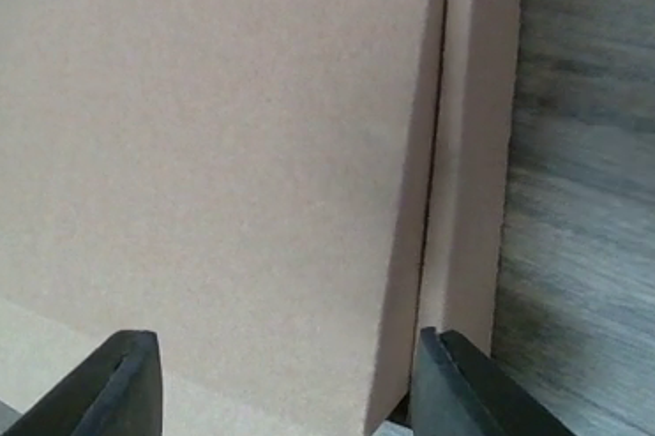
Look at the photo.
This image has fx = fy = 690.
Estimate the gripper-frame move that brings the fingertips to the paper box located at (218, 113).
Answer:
0.016 m left / 0.007 m up / 0.070 m forward
